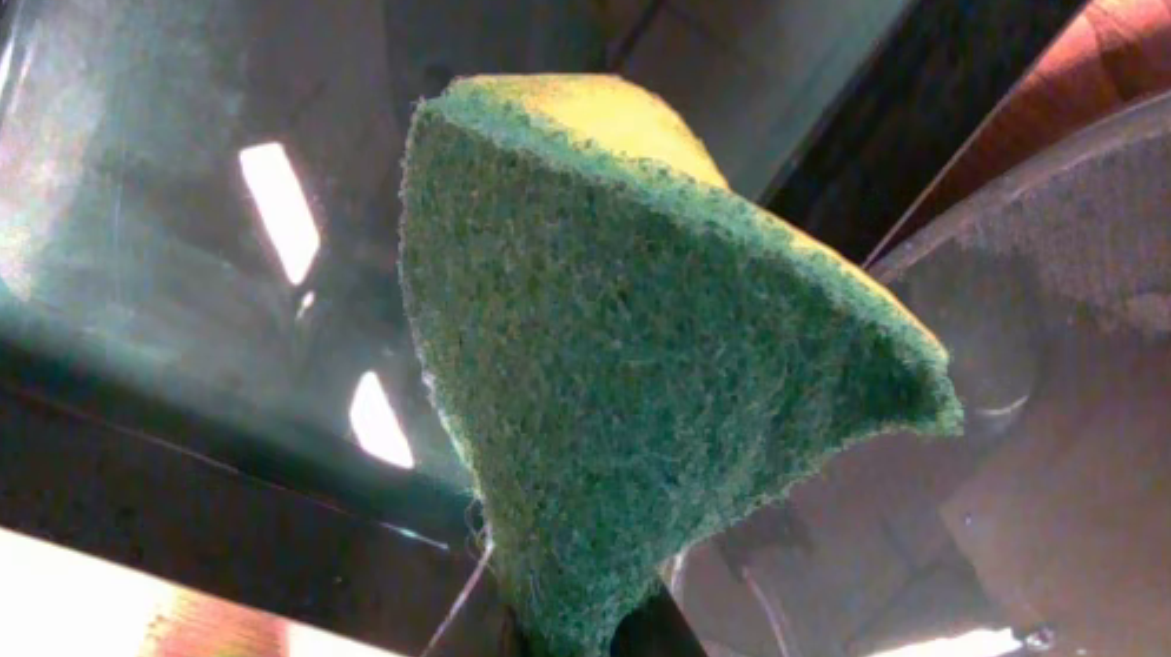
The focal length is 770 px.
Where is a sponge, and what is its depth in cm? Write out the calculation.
Location: (627, 359)
Endpoints: (437, 407), (955, 395)
Size in the image = √((955 − 437)² + (407 − 395)²) = 518 px
Physical size ≈ 4.9 cm
Distance = focal length × physical size ÷ size in the image = 770 × 4.9 ÷ 518 = 7.3 cm
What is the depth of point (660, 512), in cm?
7.0
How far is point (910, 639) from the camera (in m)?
0.287
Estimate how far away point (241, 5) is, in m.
0.164
